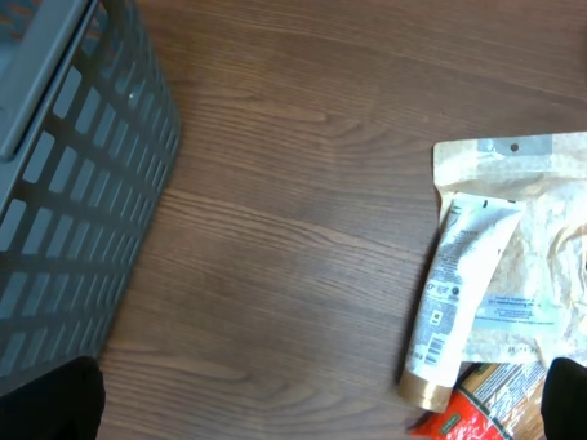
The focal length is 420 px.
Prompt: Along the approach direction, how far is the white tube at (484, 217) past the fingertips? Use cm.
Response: I'd say 30.4 centimeters.

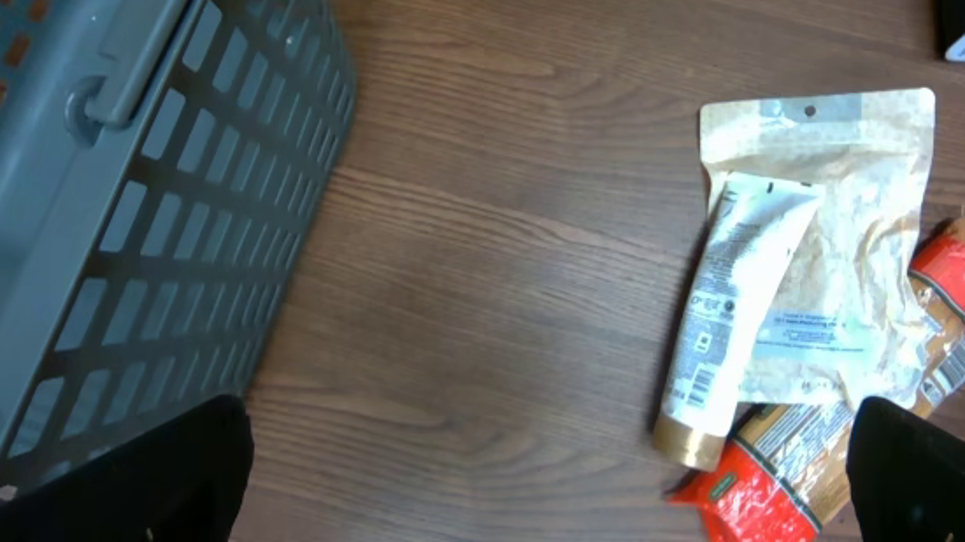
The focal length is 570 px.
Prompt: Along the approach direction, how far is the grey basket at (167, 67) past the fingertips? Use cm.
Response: I'd say 11.8 centimeters.

